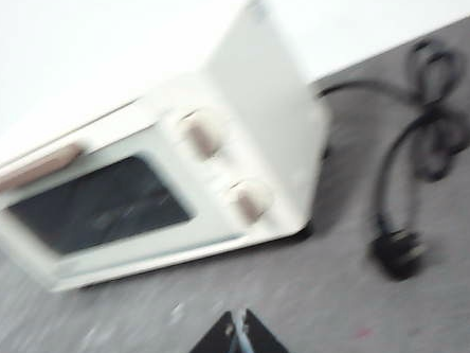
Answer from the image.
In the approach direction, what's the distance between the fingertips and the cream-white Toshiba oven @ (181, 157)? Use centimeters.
29.5 cm
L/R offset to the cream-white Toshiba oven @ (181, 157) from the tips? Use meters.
left by 0.049 m
